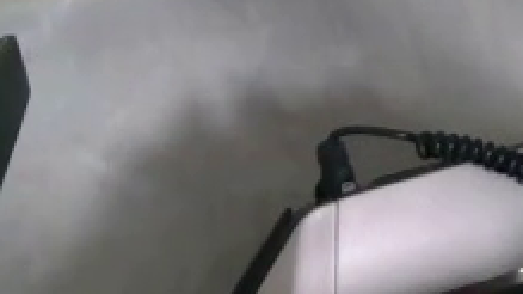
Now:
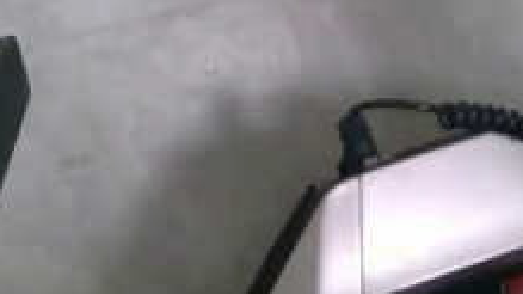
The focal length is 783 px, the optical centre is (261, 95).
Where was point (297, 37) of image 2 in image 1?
hidden
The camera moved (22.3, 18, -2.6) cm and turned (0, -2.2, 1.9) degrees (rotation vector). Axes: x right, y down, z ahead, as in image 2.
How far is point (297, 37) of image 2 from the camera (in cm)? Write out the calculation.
In image 1: hidden, so can't triangulate
Depth ≈ 86.2 cm
